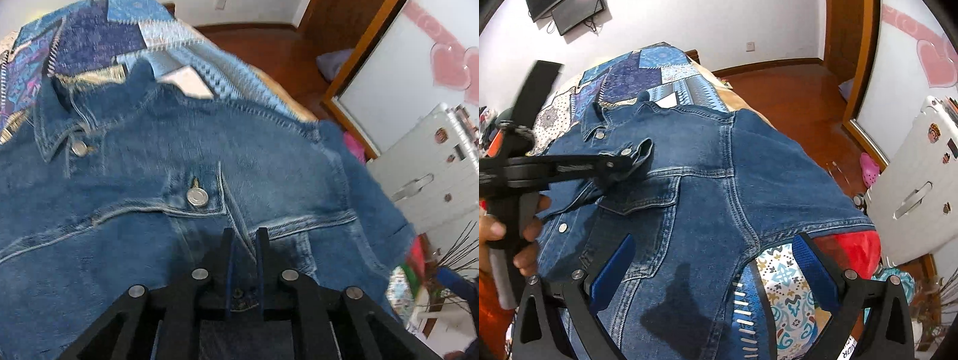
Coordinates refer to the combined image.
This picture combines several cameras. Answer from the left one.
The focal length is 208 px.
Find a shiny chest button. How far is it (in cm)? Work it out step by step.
Pixel: (196, 197)
Opposite edges: (189, 188), (205, 205)
Span in the image = √((205 - 189)² + (205 - 188)²) = 23 px
Actual span ≈ 1.8 cm
Depth = focal length · actual span / span in the image = 208 · 1.8 / 23 = 16.3 cm
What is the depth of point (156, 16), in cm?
38.0
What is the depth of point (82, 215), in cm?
13.6
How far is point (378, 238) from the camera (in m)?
0.20
